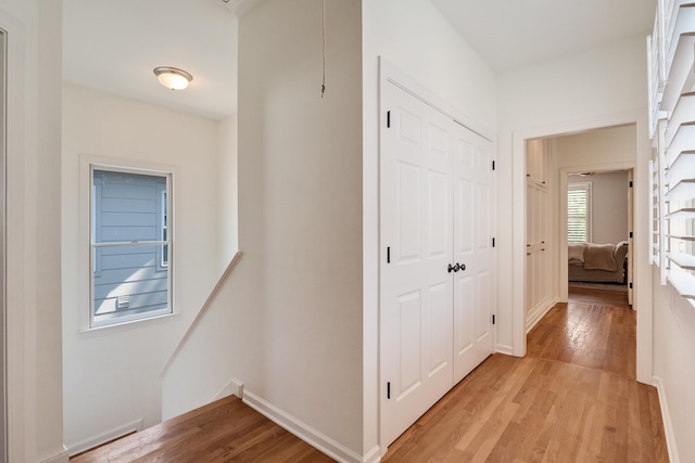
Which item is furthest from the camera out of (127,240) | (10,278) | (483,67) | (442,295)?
(127,240)

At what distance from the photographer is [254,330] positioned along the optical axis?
7.46 ft

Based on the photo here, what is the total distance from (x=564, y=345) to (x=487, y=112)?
243cm

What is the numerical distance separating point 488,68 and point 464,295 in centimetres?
211

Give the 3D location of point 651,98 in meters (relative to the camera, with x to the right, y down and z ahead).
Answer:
(1.82, -0.80, 2.02)

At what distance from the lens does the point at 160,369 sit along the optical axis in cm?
410

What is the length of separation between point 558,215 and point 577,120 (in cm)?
271

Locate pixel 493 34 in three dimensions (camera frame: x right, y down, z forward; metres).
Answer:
(1.14, -1.55, 2.63)

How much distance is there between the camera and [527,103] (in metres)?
3.12

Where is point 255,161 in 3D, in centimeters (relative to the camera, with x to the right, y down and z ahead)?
(-63, -48, 231)

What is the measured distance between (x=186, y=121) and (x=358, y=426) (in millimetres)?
4248

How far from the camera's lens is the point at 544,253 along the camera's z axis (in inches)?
185

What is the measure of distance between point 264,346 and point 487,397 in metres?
1.59

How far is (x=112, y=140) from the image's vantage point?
3789 mm

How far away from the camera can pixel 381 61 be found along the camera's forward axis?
176 cm

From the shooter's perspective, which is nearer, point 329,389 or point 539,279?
point 329,389

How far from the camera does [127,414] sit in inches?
150

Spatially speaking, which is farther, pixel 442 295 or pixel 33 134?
pixel 442 295

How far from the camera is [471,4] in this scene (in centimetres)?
229

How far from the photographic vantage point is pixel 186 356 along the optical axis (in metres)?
2.90

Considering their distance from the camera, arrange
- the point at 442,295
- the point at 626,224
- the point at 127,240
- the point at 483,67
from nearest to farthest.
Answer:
the point at 442,295 < the point at 483,67 < the point at 127,240 < the point at 626,224

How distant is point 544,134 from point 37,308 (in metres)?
3.75
